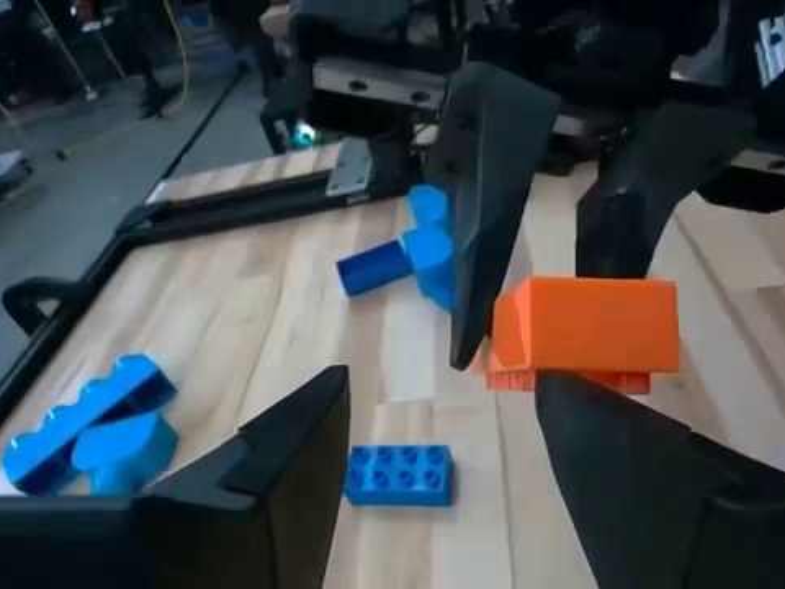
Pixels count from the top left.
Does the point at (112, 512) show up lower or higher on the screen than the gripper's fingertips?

Lower.

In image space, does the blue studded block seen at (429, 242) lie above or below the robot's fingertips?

Above.

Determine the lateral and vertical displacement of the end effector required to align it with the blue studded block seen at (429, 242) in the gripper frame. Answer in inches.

Right 0.7 in / down 2.2 in.

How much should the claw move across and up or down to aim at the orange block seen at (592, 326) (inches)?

Right 1.2 in / up 0.5 in.

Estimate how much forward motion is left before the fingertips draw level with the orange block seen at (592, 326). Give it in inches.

0.2 in.

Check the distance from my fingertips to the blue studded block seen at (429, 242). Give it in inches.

14.2 in.

